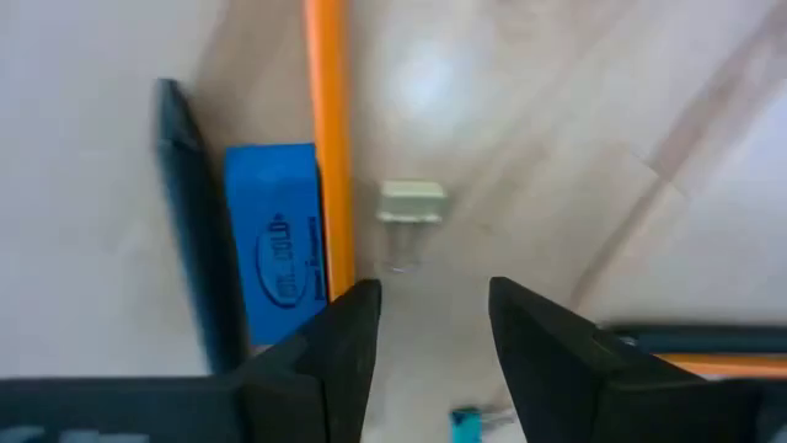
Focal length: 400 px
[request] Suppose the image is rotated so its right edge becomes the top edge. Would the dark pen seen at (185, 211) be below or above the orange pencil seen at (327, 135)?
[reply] below
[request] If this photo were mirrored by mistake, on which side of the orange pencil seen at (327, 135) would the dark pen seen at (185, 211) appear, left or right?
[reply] right
